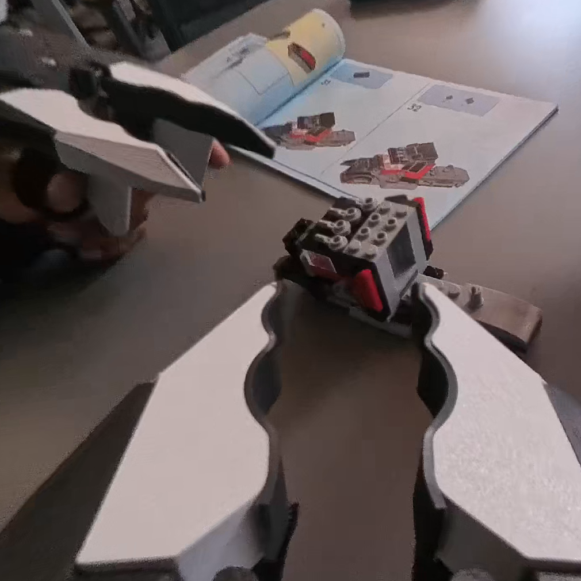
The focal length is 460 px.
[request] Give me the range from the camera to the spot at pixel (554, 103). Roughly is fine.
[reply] 27 cm
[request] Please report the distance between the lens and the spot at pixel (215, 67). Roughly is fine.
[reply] 49 cm
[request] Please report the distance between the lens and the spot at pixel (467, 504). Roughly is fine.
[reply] 6 cm
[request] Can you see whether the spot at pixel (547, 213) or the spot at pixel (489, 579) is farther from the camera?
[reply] the spot at pixel (547, 213)
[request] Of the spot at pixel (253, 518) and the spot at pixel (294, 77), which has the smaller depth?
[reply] the spot at pixel (253, 518)
